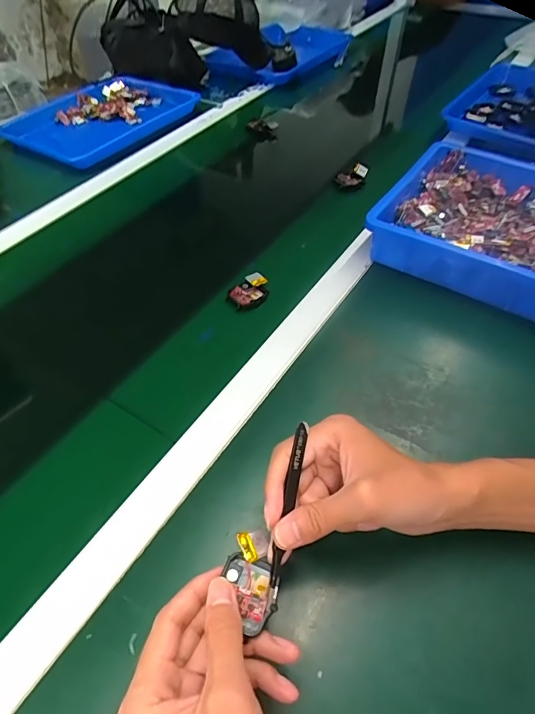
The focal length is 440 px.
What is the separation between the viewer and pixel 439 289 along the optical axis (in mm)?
534

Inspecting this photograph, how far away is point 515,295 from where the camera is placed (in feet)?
1.58

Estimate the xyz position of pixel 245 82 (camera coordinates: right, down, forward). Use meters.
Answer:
(-0.050, -0.603, 0.979)

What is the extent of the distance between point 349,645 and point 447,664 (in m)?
0.07

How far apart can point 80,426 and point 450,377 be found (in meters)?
0.38

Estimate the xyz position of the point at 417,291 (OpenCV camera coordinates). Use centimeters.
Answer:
(18.5, -8.0, 54.4)

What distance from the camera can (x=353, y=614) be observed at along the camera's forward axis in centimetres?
31.2

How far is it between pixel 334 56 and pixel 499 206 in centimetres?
68.2

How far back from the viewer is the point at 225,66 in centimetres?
96.4

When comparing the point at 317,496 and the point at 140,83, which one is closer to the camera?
the point at 317,496

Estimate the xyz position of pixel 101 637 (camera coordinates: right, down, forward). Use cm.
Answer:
(-11.8, 19.9, 29.9)

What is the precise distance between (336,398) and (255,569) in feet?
0.64

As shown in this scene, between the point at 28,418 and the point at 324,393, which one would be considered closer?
the point at 324,393

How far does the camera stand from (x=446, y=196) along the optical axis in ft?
1.99

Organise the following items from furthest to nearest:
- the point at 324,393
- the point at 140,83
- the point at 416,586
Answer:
the point at 140,83
the point at 324,393
the point at 416,586

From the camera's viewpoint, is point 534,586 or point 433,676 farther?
point 534,586

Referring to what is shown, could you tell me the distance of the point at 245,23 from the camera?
942 millimetres

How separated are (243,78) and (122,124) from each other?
0.30 m

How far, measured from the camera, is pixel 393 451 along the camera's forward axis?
302mm

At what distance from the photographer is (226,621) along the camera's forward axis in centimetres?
24.7

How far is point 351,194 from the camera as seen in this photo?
704 mm

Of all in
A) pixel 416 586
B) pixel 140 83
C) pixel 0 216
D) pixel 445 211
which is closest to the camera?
pixel 416 586

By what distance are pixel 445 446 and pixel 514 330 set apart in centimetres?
18.4
